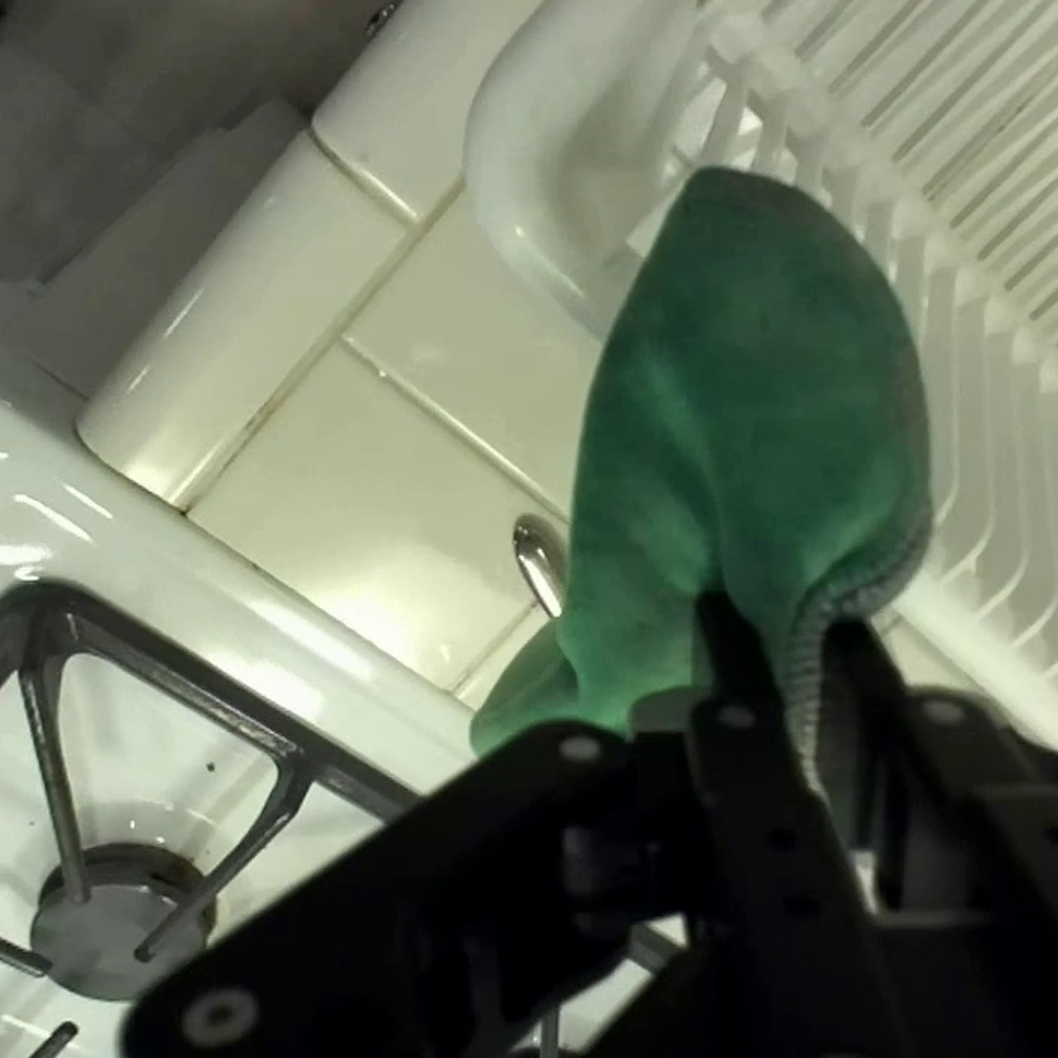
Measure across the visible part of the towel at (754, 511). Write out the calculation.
Actual size ≈ 5.0 cm
Edges: (578, 450), (917, 568)
Apparent size = √((917 − 578)² + (568 − 450)²) = 359 px
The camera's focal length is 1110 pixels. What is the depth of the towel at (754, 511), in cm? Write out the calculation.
Depth = focal length × actual size / apparent size = 1110 × 5.0 / 359 = 15.5 cm
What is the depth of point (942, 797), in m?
0.112
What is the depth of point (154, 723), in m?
0.435
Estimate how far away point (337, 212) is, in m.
0.325
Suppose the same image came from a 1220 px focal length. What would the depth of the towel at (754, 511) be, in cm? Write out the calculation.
Depth = focal length × actual size / apparent size = 1220 × 5.0 / 359 = 17.0 cm
